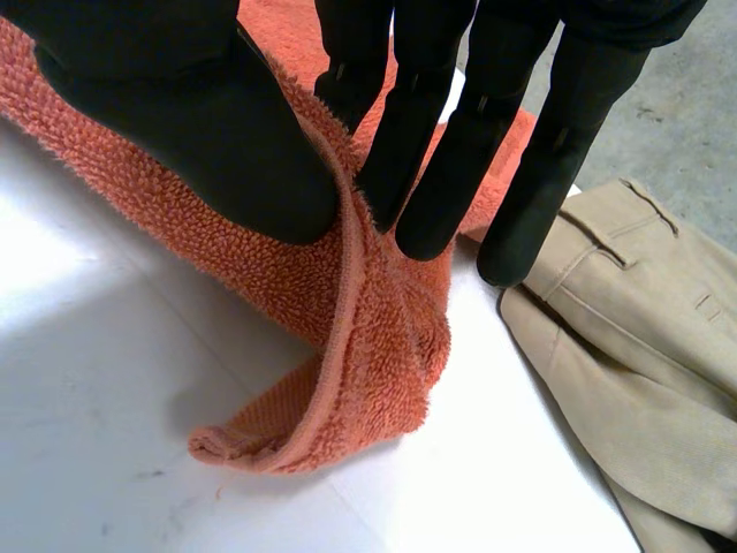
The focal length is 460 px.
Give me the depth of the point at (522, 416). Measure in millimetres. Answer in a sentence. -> From where the picture was taken, the point at (522, 416) is about 199 millimetres away.
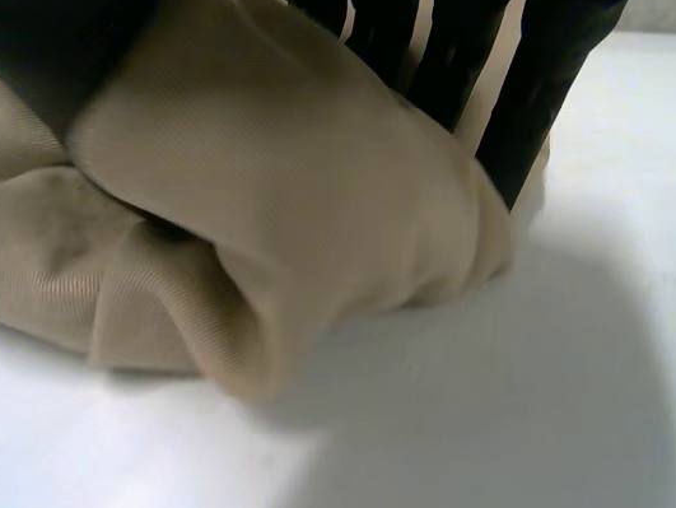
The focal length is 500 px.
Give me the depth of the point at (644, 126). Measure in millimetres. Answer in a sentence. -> From where the picture was taken, the point at (644, 126) is about 243 millimetres away.
